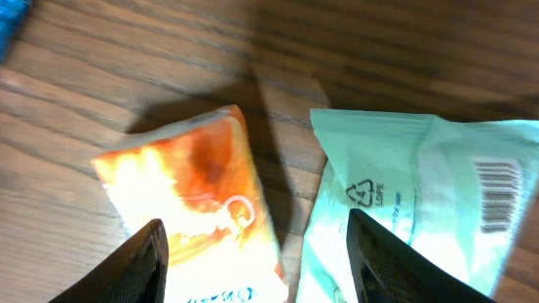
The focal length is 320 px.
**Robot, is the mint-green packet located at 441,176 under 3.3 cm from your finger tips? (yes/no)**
no

